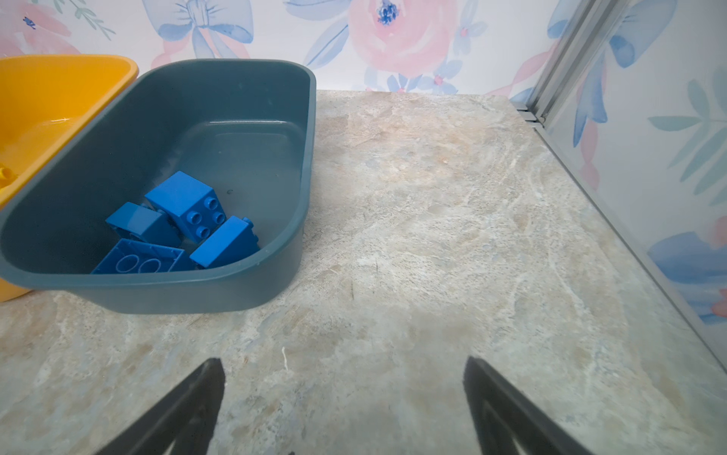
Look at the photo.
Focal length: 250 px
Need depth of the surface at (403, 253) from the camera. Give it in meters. 0.205 m
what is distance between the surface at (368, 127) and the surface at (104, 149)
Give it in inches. 9.9 in
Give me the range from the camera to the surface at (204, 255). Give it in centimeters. 15.9 cm
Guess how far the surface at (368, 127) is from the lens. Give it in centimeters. 31.6 cm
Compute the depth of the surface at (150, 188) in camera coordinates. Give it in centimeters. 22.8 cm
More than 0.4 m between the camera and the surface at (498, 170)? no
